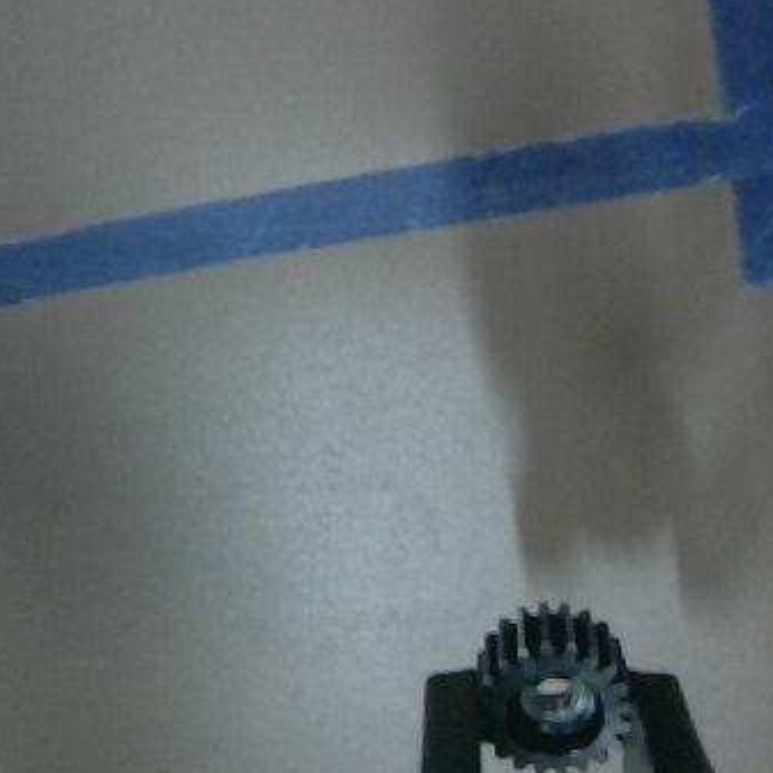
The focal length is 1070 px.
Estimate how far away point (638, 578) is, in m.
0.177
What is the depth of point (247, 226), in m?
0.168
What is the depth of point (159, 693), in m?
0.196
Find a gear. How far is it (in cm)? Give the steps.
Location: (550, 668)
Opposite edges: (538, 611), (569, 767)
Apparent size = √((569 - 538)² + (767 - 611)²) = 159 px
Physical size ≈ 2.2 cm
Depth = focal length × physical size / apparent size = 1070 × 2.2 / 159 = 14.8 cm
